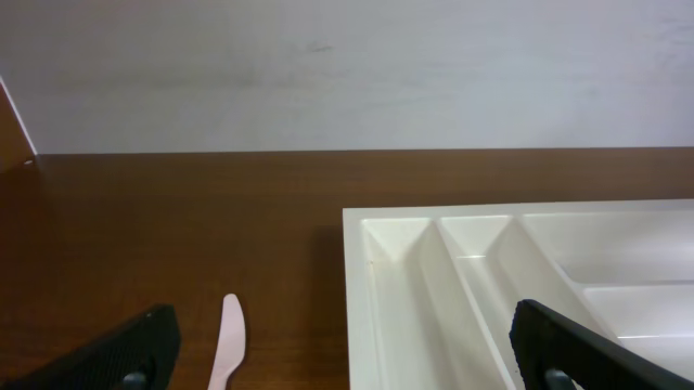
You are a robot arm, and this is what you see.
- How far must the arm move sideways so the gripper is aligned with the tray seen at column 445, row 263?
- Estimate: 3.4 inches to the right.
- How deep is the tray relative to the fingertips, in the gripper's pointing direction?
- 7.3 inches along the approach axis.
